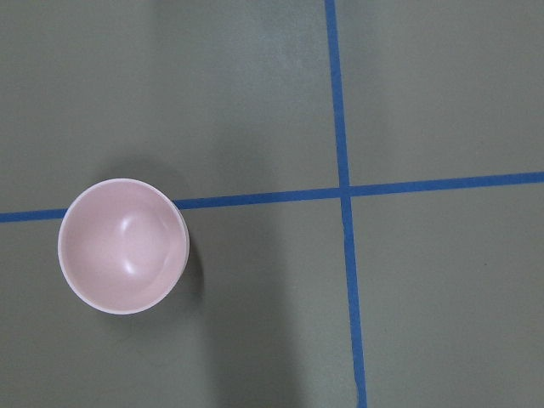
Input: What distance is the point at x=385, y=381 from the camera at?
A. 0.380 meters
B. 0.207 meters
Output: A.
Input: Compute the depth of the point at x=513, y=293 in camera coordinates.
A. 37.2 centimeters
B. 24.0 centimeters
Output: A.
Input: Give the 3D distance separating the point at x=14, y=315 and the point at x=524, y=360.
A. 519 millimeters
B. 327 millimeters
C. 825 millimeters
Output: A.
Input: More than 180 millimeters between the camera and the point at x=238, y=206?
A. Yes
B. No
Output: A.
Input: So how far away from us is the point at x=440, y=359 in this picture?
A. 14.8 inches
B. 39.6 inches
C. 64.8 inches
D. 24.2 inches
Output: A.
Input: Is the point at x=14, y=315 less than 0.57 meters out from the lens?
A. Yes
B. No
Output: A.
